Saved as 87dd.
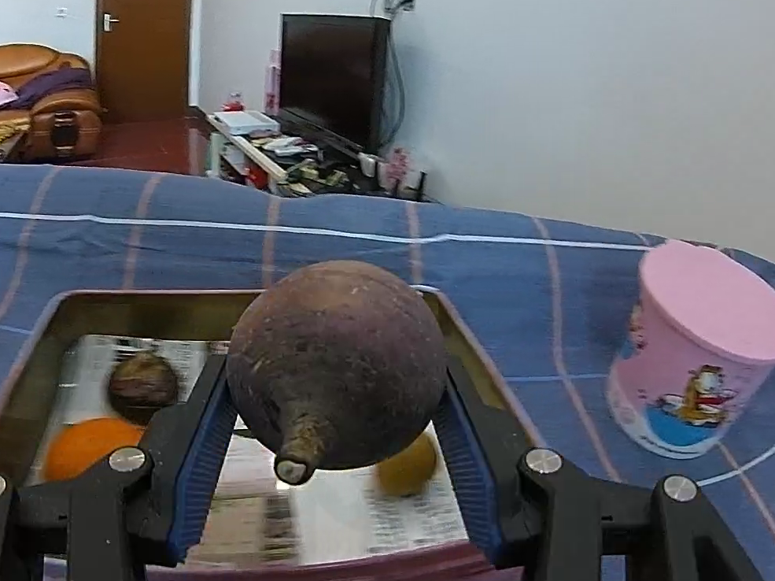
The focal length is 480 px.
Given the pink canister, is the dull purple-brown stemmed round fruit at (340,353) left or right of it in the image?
left

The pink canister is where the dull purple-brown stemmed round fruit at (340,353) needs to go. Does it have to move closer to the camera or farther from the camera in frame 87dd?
farther

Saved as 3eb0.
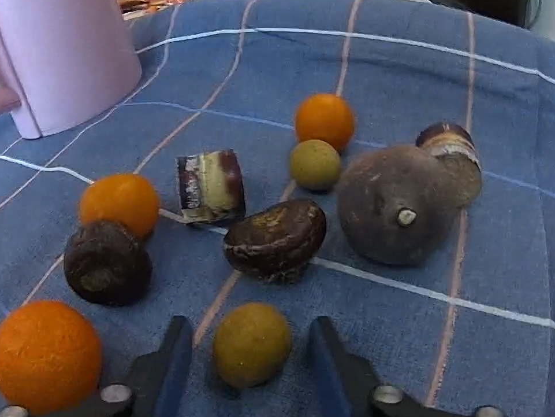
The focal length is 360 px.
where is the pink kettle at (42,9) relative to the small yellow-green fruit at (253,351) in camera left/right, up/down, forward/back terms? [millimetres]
159 mm left, 209 mm up and 92 mm forward

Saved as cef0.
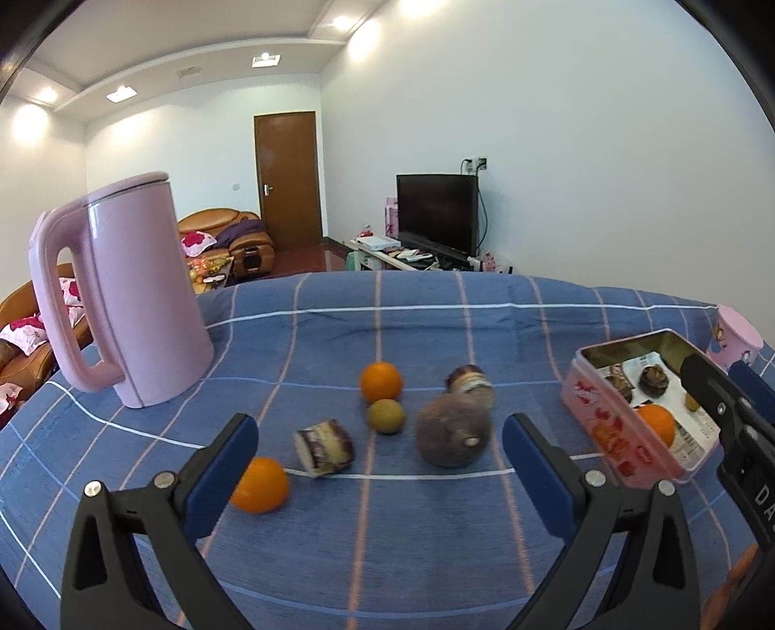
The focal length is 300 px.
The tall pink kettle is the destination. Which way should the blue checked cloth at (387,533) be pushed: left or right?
left

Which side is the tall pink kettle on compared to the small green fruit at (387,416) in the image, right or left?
left

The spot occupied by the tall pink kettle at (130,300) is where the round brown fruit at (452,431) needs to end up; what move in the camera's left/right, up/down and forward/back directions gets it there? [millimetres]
261 mm left, 86 mm up and 28 mm forward

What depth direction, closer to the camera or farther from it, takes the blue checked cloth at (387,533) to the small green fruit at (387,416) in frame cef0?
farther

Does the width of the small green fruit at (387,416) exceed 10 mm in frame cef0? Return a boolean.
true

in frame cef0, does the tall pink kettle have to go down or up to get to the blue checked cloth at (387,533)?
down

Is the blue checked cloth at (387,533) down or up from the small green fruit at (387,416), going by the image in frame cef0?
down

